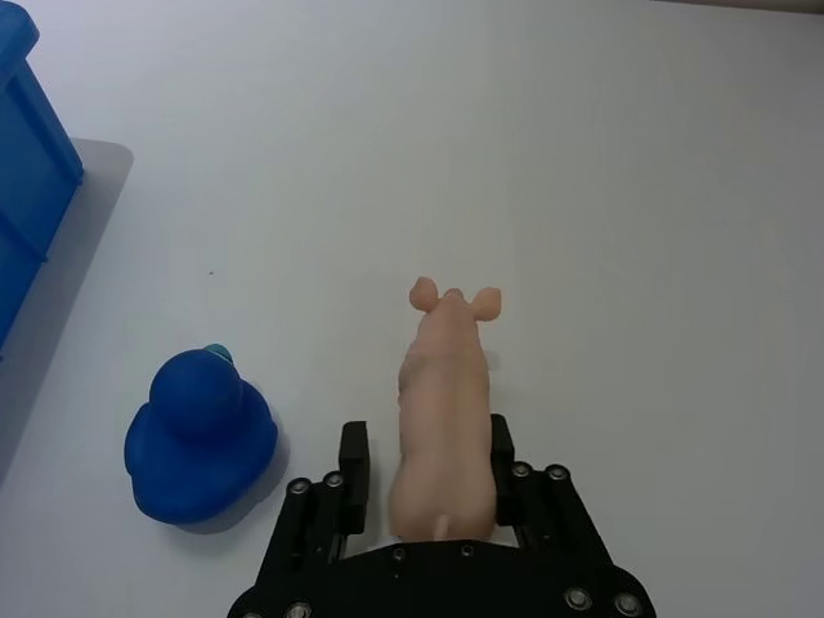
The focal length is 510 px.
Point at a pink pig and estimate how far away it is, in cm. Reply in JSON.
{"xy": [442, 498], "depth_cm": 14.2}
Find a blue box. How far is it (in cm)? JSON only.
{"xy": [41, 168], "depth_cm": 21.2}
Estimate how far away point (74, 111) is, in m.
0.275
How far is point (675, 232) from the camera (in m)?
0.270
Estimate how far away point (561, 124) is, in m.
0.313
